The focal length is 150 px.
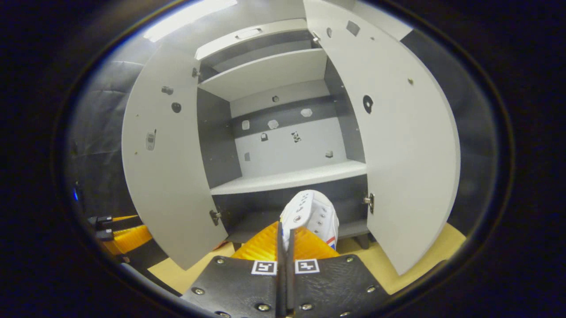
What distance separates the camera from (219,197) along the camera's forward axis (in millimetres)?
441

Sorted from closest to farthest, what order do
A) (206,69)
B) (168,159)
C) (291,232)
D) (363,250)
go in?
(291,232) < (168,159) < (363,250) < (206,69)

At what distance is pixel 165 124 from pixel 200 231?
0.34 metres

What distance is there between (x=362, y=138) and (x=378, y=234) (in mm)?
283

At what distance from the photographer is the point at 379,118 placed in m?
0.20

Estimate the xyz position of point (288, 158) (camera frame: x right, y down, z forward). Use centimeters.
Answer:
(2.1, -2.2, 66.6)

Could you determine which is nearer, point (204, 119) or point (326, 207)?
point (326, 207)

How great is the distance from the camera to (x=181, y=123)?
317 millimetres

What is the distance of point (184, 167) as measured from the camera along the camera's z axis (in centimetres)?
31.6

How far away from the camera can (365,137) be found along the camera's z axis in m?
0.30

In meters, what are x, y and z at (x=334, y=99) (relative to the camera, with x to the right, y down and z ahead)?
(0.215, -0.301, 0.510)

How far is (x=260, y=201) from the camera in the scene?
67.8 cm

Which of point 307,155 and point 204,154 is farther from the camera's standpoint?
point 307,155

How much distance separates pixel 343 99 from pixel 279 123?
1.118 ft

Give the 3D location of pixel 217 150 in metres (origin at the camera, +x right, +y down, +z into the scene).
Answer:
(-0.265, -0.055, 0.522)

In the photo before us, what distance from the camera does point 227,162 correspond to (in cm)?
59.2

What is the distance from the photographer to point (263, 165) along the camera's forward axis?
68.9cm

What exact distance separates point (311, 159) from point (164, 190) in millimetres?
586

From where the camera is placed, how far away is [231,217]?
47.3 cm

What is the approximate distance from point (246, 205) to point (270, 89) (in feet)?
2.13

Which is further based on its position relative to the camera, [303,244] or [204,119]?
[204,119]

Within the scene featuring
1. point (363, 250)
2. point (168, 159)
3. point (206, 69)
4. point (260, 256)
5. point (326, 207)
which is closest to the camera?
point (260, 256)

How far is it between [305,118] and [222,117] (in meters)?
0.39
